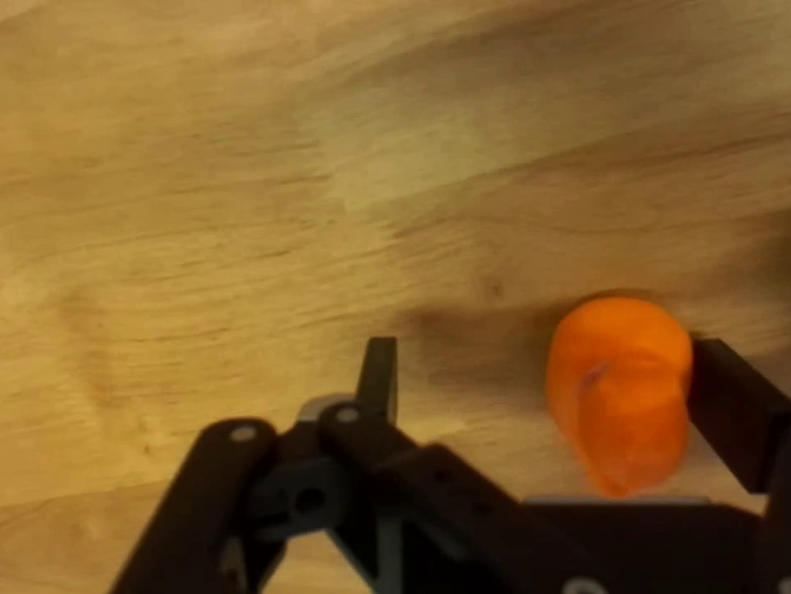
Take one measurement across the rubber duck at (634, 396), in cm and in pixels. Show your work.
Real size ≈ 3.5 cm
Edges: (545, 391), (687, 400)
Apparent size = √((687 − 545)² + (400 − 391)²) = 142 px
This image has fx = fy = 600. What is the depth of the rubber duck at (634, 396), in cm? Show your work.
Depth = focal length × real size / apparent size = 600 × 3.5 / 142 = 14.8 cm
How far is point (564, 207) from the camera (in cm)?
15.7
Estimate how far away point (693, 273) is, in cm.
15.7
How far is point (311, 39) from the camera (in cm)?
15.3
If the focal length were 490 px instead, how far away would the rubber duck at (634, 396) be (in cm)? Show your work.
Depth = focal length × real size / apparent size = 490 × 3.5 / 142 = 12.1 cm
